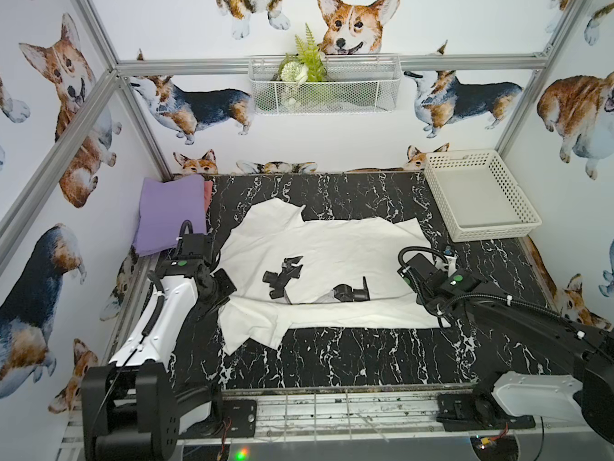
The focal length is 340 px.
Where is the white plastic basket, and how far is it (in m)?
(478, 198), 1.125 m
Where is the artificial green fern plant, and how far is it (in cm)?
(302, 77), 82.9 cm
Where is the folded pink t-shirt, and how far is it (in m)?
(208, 185), 1.183 m
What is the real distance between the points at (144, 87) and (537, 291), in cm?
126.8
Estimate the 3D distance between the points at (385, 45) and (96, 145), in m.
0.803
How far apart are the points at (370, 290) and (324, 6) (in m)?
0.753
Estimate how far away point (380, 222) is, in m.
1.100
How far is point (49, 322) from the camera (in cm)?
69.9
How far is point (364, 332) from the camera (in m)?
0.881
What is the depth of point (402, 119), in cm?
112.1
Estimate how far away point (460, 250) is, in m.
1.033
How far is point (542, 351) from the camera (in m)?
0.495
